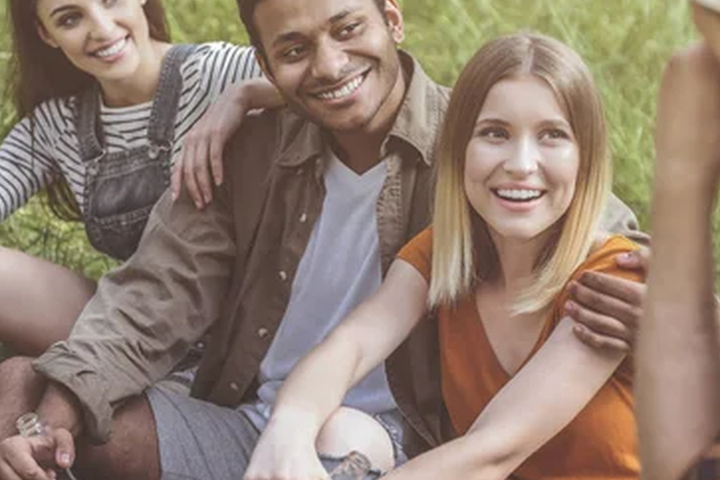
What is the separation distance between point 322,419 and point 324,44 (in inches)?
30.8

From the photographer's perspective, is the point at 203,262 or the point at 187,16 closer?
the point at 203,262

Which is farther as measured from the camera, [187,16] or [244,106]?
[187,16]

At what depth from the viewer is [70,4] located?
11.4 feet

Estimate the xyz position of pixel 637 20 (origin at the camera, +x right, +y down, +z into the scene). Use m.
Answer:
(0.98, -0.77, 5.32)

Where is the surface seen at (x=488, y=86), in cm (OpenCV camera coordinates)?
(23, -28, 270)

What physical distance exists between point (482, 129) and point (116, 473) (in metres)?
0.95

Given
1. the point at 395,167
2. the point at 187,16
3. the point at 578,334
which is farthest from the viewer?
the point at 187,16

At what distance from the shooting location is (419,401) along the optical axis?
2.94 meters

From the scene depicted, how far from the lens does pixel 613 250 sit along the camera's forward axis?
2673 mm

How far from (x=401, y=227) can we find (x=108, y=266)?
1.33 m

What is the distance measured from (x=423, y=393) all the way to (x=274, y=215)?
1.64ft

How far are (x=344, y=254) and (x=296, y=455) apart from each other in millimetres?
723

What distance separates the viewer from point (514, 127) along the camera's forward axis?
2.67 m

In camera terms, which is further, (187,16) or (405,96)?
(187,16)

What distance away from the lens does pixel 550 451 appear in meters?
2.68

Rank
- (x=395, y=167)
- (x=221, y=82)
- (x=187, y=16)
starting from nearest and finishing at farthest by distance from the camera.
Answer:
(x=395, y=167), (x=221, y=82), (x=187, y=16)

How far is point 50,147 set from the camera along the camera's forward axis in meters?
3.62

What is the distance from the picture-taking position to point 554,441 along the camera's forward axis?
8.76 feet

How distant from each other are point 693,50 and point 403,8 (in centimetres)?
379

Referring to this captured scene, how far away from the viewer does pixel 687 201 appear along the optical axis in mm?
1961

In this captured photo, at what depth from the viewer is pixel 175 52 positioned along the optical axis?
3595 millimetres

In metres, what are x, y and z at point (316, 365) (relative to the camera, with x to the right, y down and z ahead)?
(-0.08, 0.22, 2.64)
